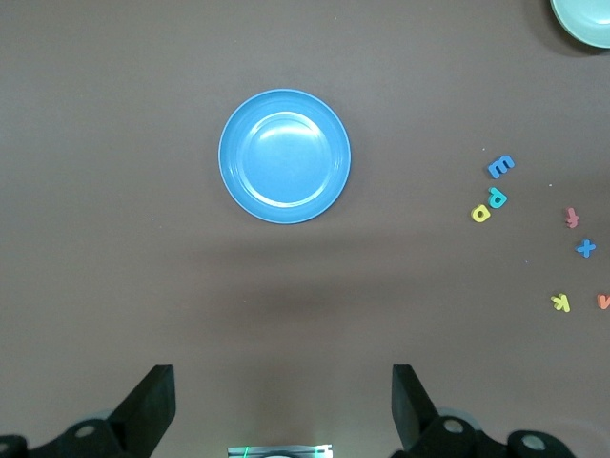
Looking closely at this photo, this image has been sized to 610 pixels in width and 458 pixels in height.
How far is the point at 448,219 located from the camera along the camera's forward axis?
59.3 centimetres

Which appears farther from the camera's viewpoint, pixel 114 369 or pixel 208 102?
pixel 114 369

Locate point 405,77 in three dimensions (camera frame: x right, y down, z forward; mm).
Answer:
(146, -232, 549)

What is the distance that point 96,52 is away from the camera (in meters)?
0.54

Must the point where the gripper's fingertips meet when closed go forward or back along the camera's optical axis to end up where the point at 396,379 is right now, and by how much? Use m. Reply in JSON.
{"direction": "back", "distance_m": 0.022}

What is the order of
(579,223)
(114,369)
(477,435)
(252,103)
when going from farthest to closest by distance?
1. (114,369)
2. (579,223)
3. (252,103)
4. (477,435)

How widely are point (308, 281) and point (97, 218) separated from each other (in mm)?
356

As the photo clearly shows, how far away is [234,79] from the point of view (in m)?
0.55

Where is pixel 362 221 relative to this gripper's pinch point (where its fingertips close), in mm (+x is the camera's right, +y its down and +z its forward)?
(98, -81, 429)

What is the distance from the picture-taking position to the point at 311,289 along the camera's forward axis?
0.62m

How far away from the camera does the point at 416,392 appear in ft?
0.41

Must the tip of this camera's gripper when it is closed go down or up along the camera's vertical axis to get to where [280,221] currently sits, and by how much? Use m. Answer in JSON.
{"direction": "up", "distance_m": 0.080}

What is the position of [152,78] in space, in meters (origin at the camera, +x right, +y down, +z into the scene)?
(-0.233, -0.231, 0.547)

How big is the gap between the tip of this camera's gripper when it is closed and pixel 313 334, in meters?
0.48

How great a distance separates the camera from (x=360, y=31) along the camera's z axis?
0.54 metres

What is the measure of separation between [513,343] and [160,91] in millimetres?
711

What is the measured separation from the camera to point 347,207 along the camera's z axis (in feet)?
1.93

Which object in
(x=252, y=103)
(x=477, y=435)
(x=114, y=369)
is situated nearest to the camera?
(x=477, y=435)

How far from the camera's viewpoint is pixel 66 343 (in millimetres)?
635

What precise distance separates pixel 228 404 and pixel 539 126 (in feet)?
2.28

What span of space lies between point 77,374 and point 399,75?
2.413ft

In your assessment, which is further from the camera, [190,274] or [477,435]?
[190,274]

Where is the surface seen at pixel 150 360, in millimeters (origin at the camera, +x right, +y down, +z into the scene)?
(-276, 222, 643)

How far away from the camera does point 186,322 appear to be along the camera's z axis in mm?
628

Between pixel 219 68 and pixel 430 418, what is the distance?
1.814ft

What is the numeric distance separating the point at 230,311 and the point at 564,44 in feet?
2.17

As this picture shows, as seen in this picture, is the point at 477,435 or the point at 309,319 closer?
the point at 477,435
